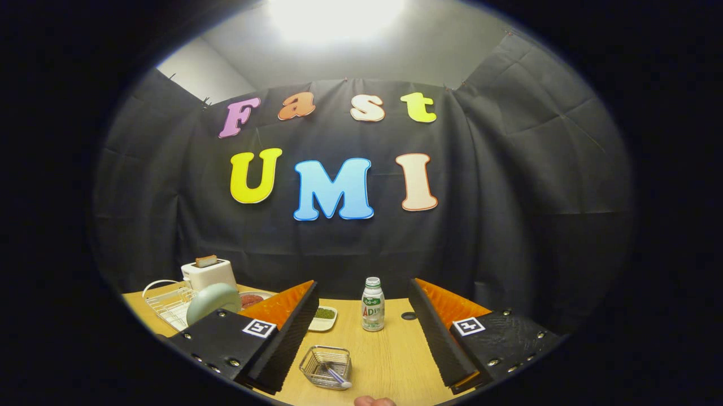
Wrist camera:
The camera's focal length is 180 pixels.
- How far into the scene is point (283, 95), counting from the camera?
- 813 millimeters.
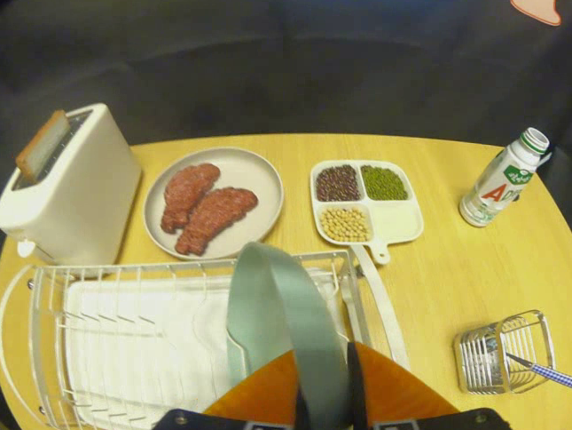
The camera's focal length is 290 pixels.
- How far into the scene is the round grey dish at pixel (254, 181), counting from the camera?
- 436 millimeters.
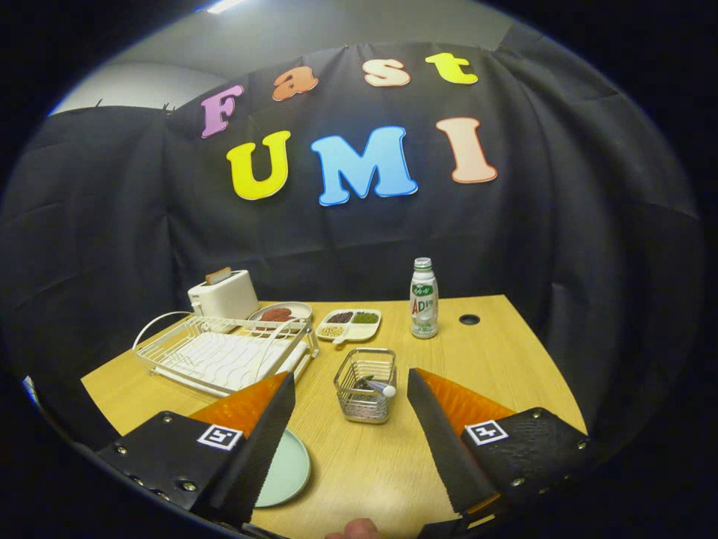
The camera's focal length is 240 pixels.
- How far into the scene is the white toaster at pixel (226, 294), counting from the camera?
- 654 millimeters.
